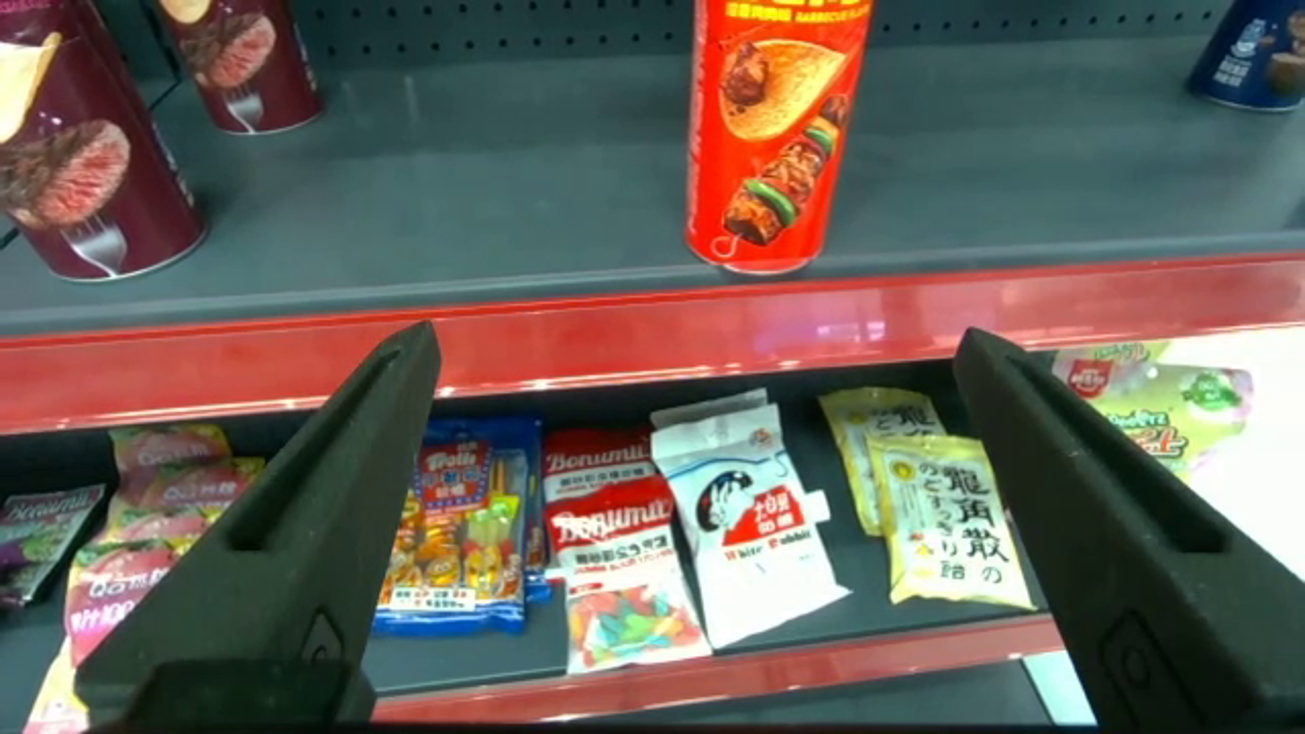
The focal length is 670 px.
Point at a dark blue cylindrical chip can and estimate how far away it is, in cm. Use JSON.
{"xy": [1248, 74], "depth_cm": 43.4}
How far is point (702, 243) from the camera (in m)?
0.297
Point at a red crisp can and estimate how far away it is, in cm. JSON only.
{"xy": [96, 202], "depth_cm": 28.4}
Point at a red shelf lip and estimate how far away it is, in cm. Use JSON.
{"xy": [196, 370], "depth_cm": 28.3}
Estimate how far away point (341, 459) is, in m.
0.093
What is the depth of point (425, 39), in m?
0.494
